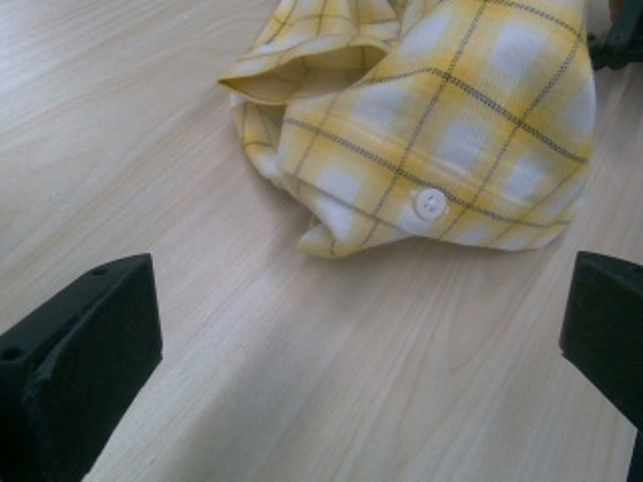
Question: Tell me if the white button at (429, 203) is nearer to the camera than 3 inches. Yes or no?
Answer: No

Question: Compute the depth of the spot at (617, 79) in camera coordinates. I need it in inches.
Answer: 11.2

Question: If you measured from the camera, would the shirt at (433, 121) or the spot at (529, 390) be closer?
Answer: shirt at (433, 121)

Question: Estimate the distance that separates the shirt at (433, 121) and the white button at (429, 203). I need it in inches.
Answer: 1.0

